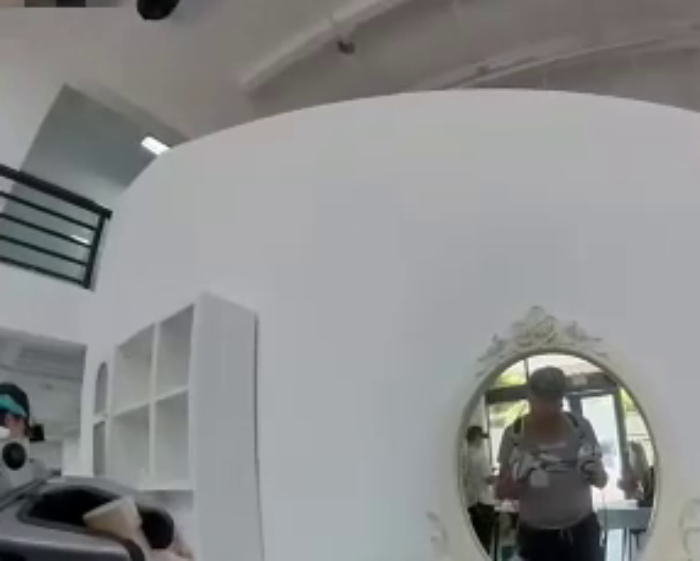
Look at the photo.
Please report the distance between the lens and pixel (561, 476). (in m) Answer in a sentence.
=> Pixel (561, 476) sits 0.669 meters from the camera.
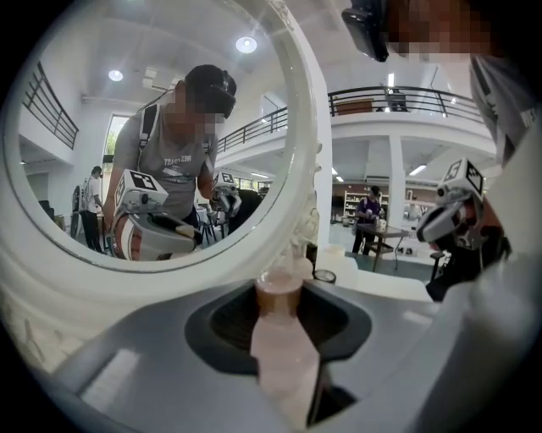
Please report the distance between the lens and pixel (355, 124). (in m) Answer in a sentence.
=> Pixel (355, 124) sits 1.956 meters from the camera.
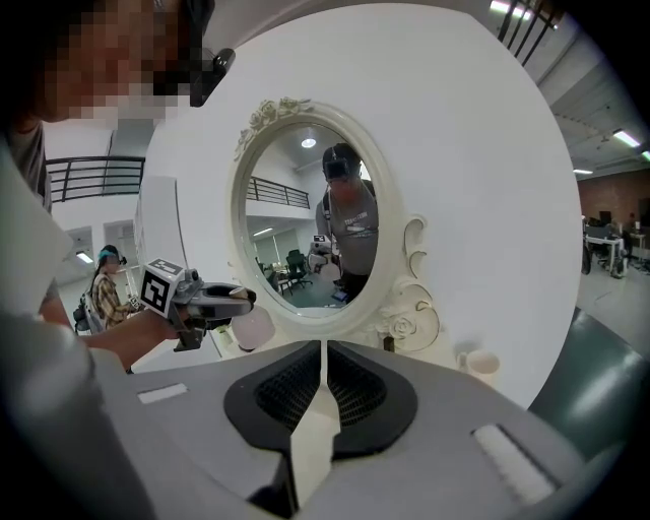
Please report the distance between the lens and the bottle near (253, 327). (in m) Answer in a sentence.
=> The bottle near (253, 327) sits 0.253 meters from the camera.
